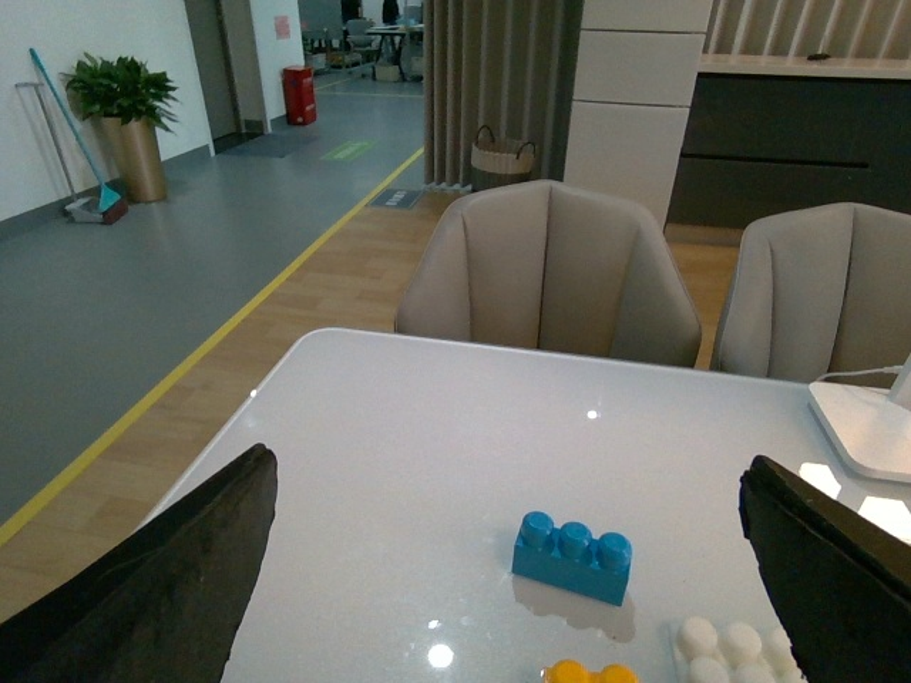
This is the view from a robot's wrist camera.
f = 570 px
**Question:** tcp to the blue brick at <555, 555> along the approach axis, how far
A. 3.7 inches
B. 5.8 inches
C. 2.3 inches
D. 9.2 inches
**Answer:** D.

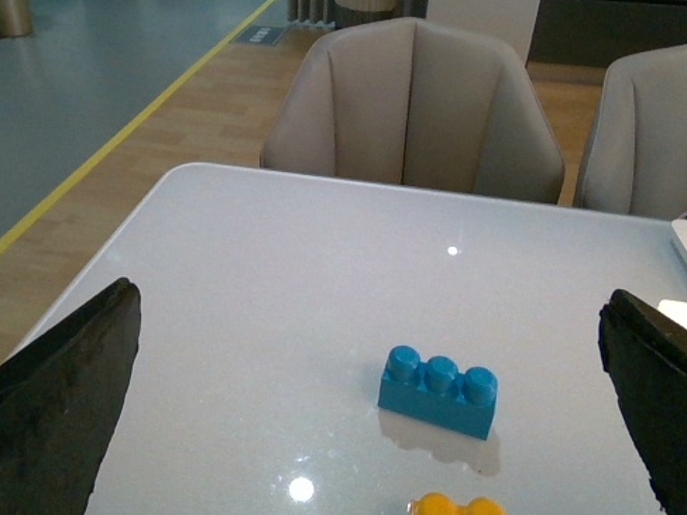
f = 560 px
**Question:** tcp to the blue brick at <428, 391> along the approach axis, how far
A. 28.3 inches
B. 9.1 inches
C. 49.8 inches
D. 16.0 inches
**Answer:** B.

